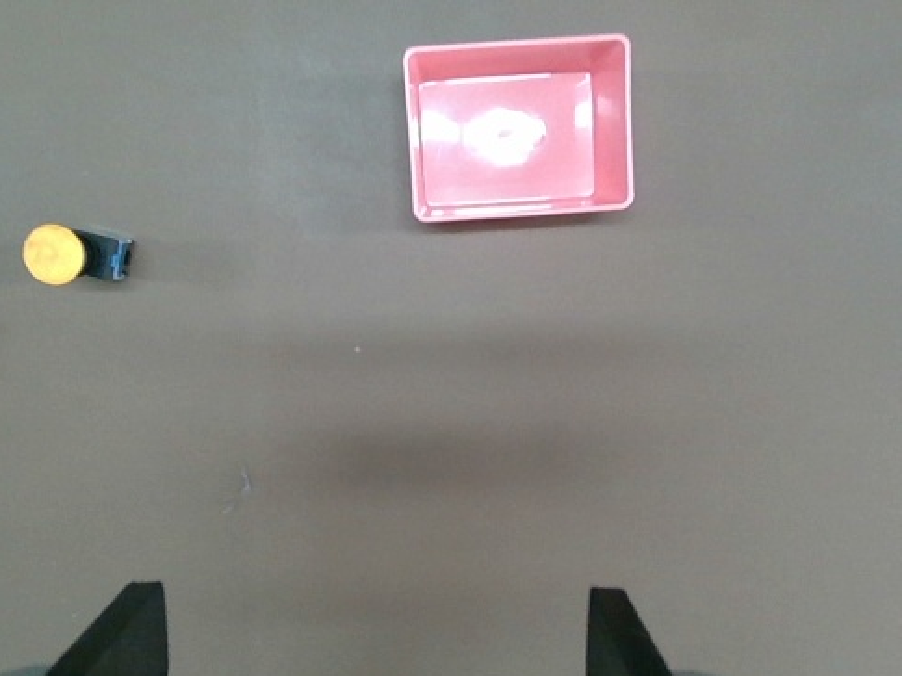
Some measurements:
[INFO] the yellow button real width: 4.0 cm
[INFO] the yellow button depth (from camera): 45.9 cm
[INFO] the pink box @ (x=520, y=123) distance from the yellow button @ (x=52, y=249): 33.1 cm
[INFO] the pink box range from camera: 52.4 cm
